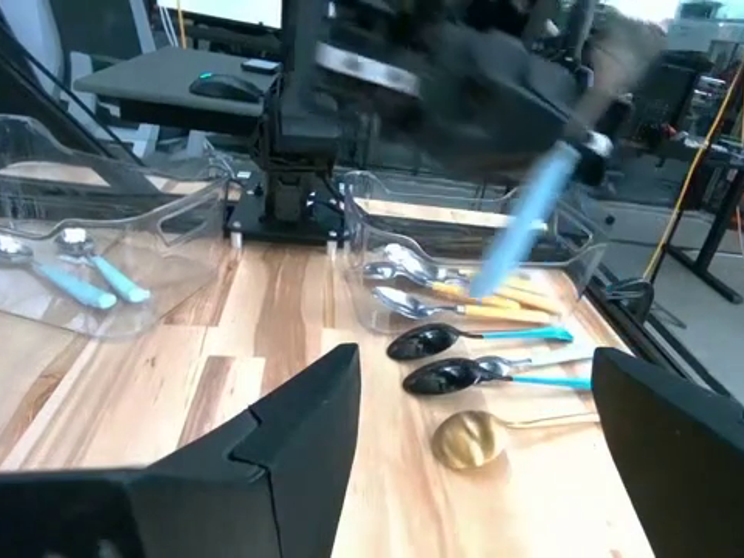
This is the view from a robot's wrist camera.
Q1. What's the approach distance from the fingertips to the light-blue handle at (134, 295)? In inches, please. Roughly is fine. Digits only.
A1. 11

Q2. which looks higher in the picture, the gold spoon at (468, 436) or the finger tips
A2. The finger tips

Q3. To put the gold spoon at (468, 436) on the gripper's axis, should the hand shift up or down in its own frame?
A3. down

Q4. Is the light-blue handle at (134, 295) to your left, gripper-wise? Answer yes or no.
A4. Yes

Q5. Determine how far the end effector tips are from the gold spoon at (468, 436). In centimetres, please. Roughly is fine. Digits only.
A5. 28

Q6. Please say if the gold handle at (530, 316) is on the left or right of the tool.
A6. right

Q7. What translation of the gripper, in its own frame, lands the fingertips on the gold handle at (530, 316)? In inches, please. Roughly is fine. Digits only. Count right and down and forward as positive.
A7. [3, 7, 16]

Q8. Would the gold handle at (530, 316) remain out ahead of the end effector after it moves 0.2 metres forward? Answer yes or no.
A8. Yes

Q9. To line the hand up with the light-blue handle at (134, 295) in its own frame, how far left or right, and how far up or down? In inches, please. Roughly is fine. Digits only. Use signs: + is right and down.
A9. [-11, 4]

